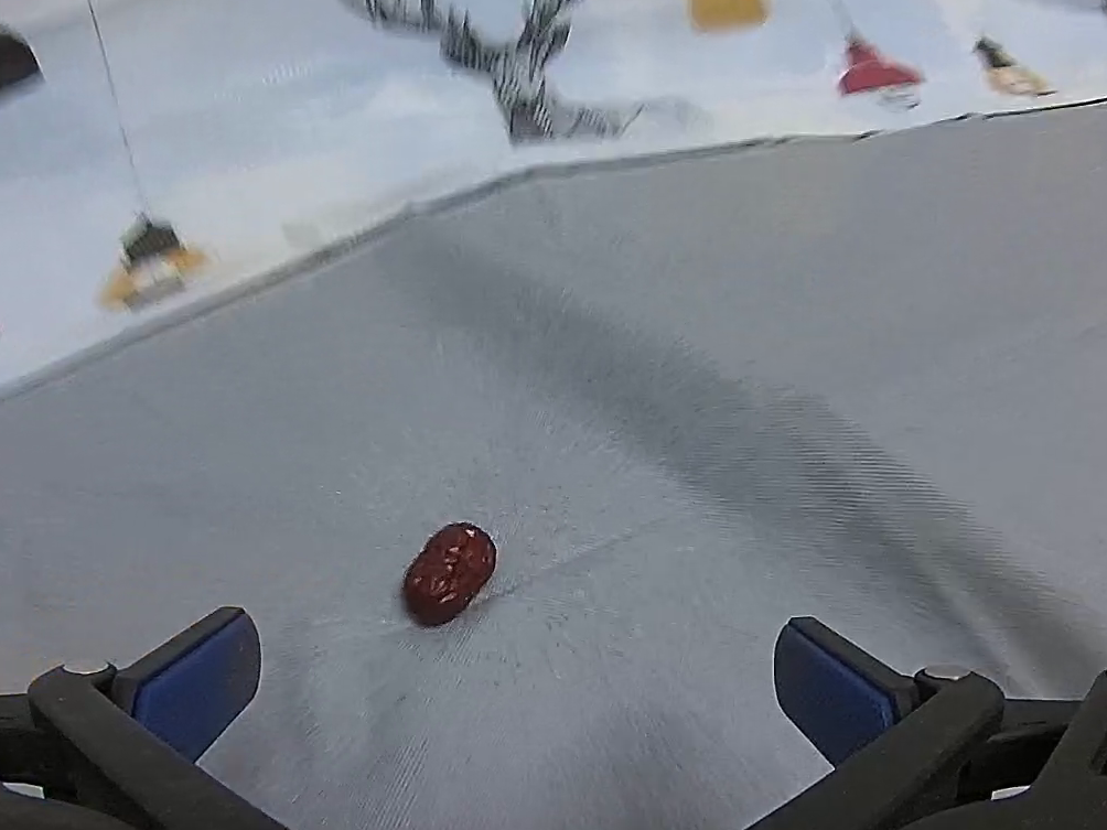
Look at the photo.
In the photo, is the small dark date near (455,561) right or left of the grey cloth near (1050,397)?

Left

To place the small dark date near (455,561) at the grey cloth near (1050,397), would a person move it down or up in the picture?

Up

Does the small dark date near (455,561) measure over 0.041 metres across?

No

